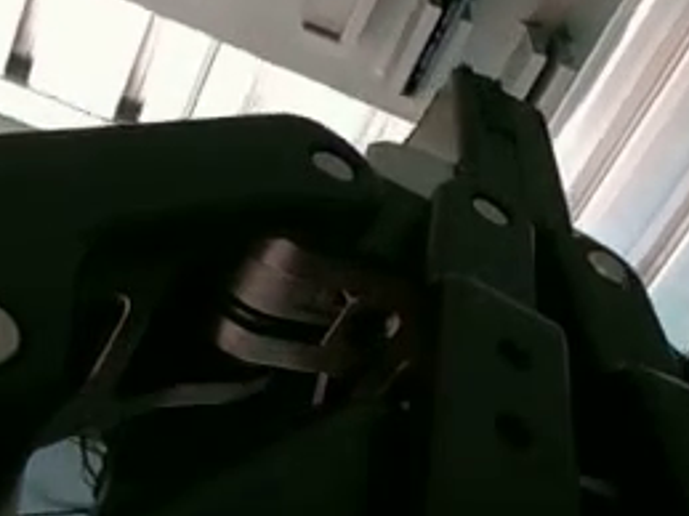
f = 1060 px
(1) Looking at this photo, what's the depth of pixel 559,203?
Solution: 14.2 cm
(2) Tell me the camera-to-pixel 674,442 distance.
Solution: 9.6 cm
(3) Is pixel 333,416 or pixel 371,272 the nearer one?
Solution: pixel 333,416
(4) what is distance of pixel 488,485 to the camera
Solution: 8.1 cm
